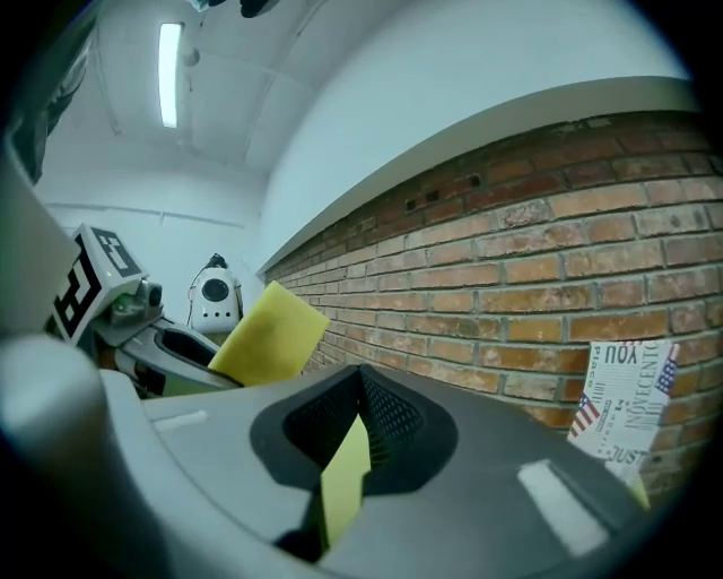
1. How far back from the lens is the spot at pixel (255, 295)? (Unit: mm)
2217mm.
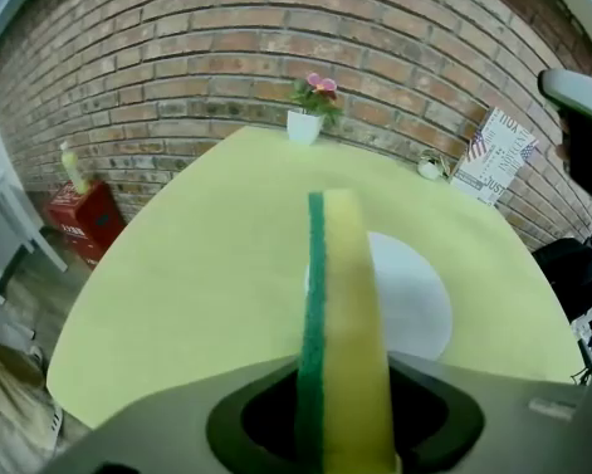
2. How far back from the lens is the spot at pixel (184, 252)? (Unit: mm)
185mm.
